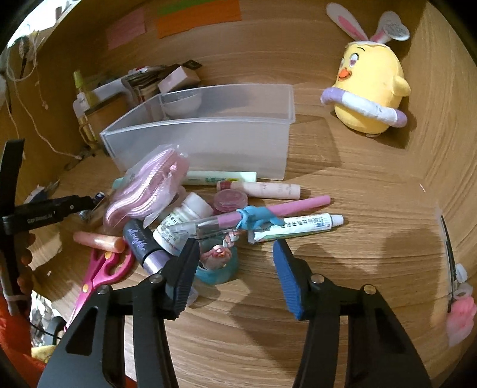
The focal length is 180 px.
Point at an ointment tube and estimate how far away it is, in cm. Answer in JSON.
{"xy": [298, 228], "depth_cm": 14.2}
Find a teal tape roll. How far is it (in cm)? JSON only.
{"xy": [219, 268], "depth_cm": 12.2}
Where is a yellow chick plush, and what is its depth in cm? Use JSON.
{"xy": [370, 89], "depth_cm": 18.0}
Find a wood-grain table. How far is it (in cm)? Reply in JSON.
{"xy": [342, 268], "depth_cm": 12.2}
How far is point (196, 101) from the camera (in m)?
0.30
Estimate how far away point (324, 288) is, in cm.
6.6
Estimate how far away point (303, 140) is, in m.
0.26
